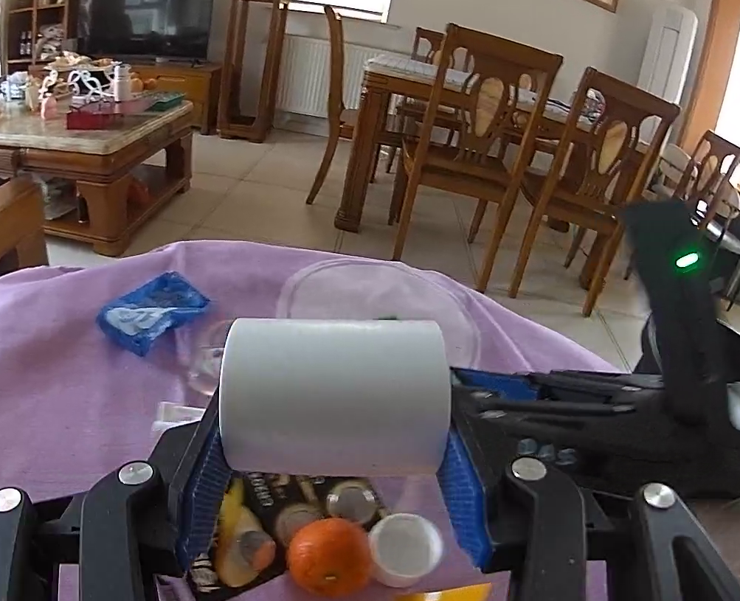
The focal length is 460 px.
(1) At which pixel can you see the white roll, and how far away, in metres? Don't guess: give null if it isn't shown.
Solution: (336, 397), 0.10 m
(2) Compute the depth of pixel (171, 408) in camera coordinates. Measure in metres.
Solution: Pixel (171, 408) sits about 0.24 m away.
